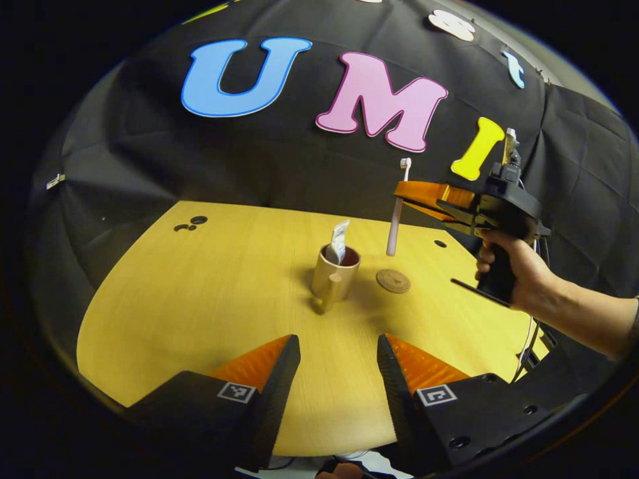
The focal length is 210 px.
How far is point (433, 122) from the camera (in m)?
0.515
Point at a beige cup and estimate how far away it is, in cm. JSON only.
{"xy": [333, 275], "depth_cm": 34.0}
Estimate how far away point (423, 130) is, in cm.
53.5
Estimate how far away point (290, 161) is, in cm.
57.0
